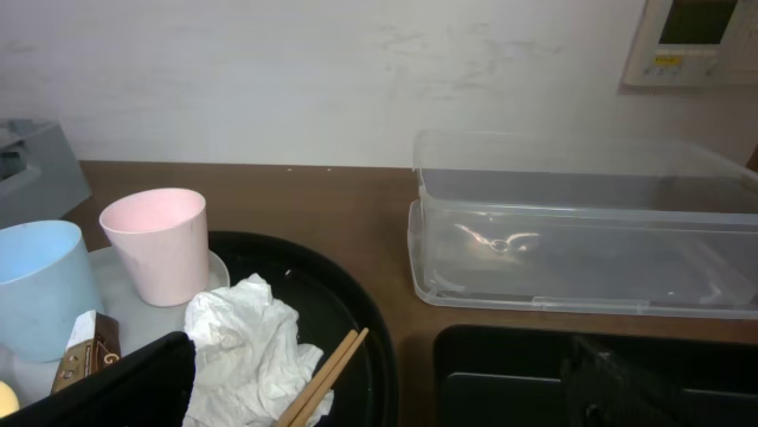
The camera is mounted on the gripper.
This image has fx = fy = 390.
> To crop the pink cup at [172, 209] out of this picture while leaving the light blue cup at [49, 290] in, which edge, left or right, should the crop come from?
Right
> If the arm must grab whichever item is horizontally nearer the left edge of the image, which does it take, the light blue cup at [49, 290] or the pink cup at [172, 209]?
The light blue cup
> Suppose the picture is drawn on a screen starting at its bottom row. Which shows up first, the light blue cup at [49, 290] or the pink cup at [172, 209]?
The light blue cup
